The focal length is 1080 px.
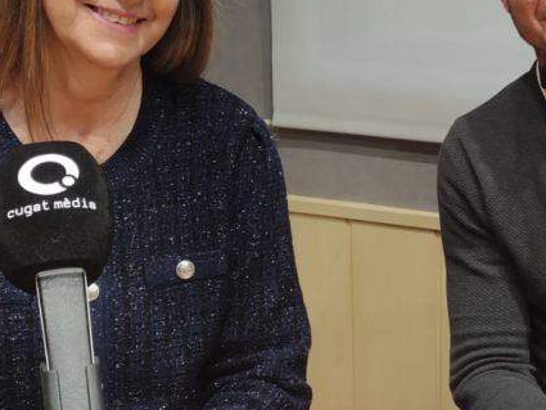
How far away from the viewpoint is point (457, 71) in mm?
2196

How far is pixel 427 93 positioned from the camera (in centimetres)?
224

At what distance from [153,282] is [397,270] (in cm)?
113

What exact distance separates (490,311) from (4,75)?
70 centimetres

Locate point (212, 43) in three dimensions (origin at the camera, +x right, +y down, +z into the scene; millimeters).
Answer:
(-78, -214, 1438)

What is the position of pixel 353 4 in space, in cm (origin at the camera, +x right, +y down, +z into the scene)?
(17, -43, 229)

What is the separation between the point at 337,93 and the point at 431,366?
2.12 ft

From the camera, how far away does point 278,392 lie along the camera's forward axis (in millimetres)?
1335

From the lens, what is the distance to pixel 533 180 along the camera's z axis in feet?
4.84

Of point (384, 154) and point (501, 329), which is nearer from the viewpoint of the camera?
point (501, 329)

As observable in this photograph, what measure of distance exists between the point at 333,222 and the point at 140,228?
1.15 metres

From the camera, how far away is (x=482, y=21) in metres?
2.14

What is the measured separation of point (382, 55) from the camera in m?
2.28

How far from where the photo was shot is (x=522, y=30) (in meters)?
1.46

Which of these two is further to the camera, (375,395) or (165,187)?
(375,395)

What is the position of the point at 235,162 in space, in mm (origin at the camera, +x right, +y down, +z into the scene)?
(-46, -54, 1392)

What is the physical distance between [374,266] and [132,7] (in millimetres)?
1246

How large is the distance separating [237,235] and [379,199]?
1.04 meters

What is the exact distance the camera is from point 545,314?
1.51m

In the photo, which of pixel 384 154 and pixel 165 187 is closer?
pixel 165 187

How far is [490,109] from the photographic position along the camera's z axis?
1555mm
